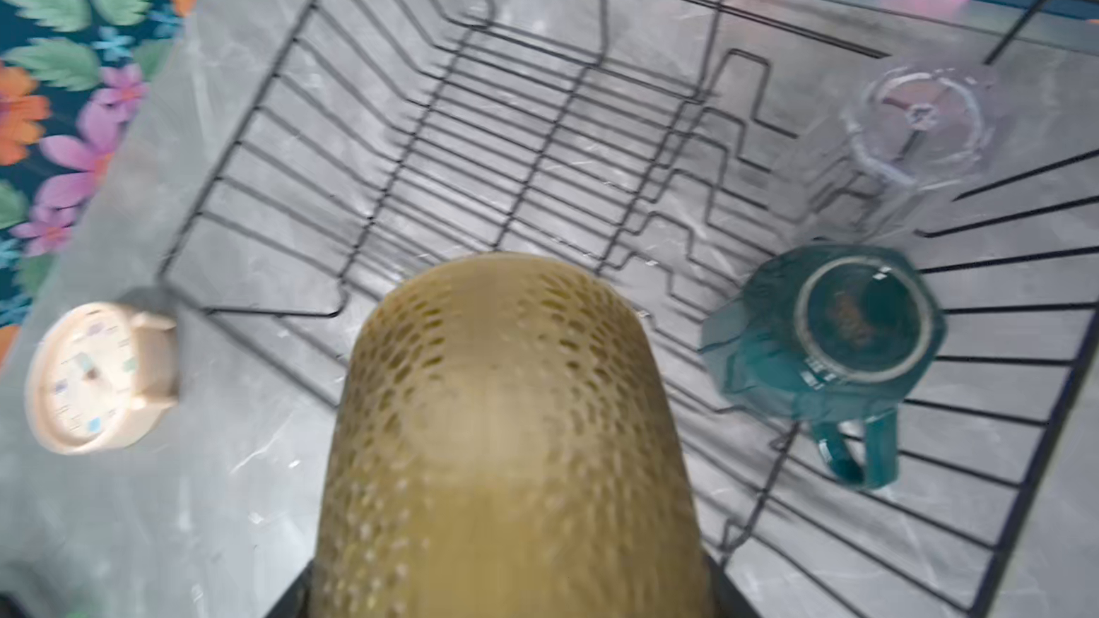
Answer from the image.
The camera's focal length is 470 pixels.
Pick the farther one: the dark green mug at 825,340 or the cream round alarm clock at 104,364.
the cream round alarm clock

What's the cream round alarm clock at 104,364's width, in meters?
around 0.138 meters

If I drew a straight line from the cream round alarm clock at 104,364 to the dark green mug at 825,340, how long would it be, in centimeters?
around 54.5 centimeters

